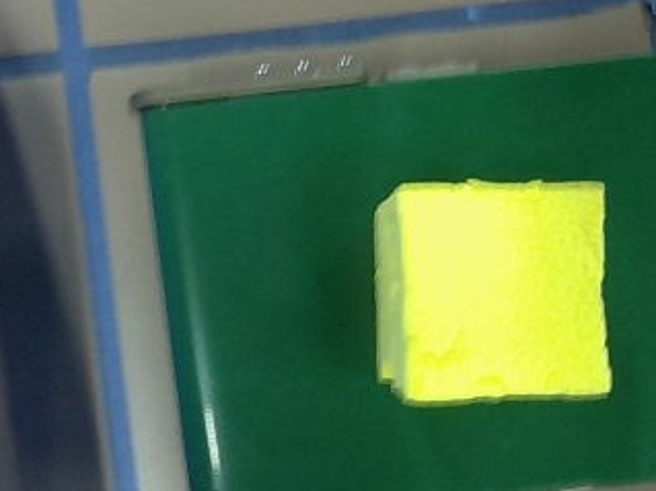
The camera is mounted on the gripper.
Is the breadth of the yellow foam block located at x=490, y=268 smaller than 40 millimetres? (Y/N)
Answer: N.
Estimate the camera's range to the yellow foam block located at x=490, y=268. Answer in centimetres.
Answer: The yellow foam block located at x=490, y=268 sits about 29.8 centimetres away.
